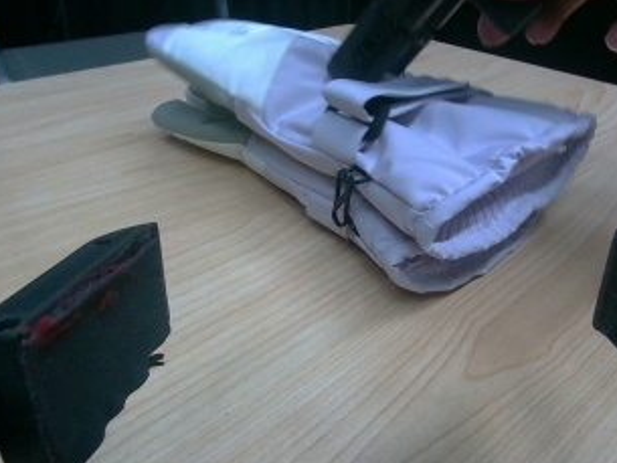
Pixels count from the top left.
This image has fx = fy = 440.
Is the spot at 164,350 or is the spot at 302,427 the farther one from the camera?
the spot at 164,350
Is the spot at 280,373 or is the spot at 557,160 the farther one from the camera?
the spot at 557,160
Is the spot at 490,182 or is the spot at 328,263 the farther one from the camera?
the spot at 328,263
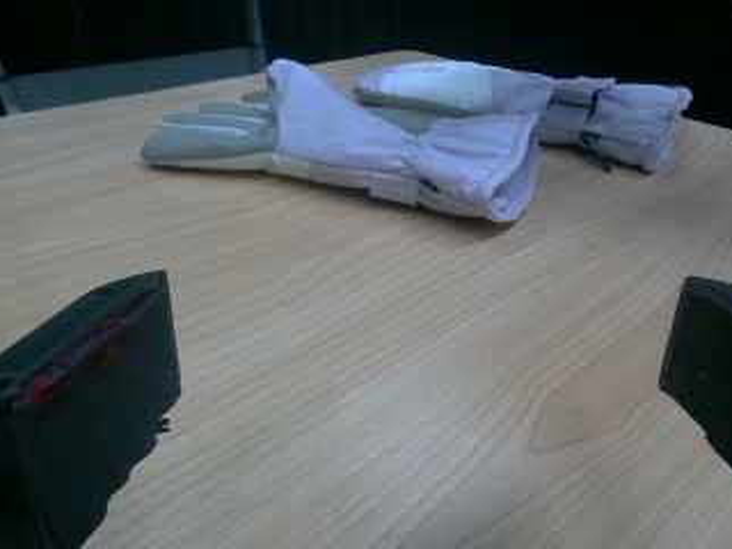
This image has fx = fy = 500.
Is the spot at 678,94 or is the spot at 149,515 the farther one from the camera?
the spot at 678,94
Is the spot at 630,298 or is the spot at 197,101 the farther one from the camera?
the spot at 197,101
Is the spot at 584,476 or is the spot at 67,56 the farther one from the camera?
the spot at 67,56
